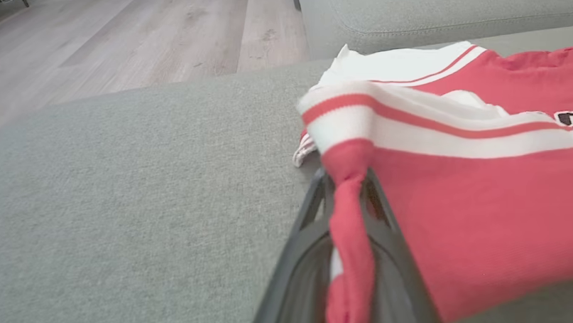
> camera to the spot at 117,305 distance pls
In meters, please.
0.174 meters
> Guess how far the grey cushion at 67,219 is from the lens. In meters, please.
0.228 meters
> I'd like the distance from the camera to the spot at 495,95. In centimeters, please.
23.2 centimeters
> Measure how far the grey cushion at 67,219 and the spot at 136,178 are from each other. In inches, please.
1.7 inches
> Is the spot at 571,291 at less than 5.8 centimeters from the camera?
No
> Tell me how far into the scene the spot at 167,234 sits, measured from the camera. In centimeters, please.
20.1 centimeters
